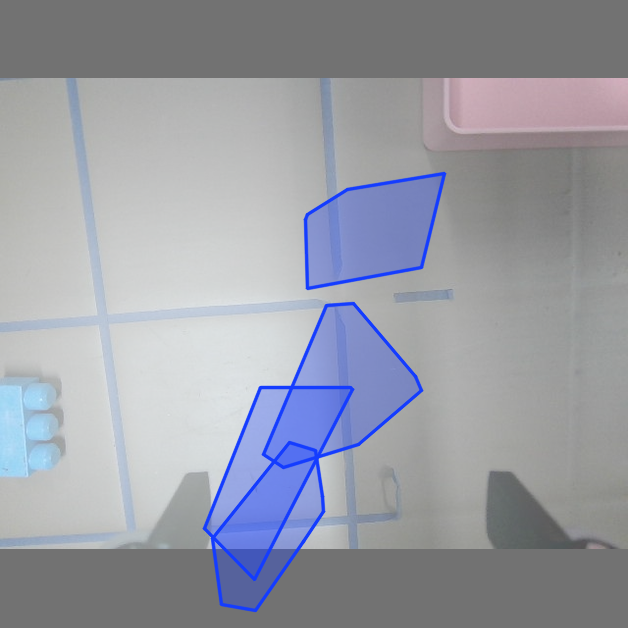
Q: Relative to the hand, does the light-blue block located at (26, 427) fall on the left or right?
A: For the light-blue block located at (26, 427), it's left.
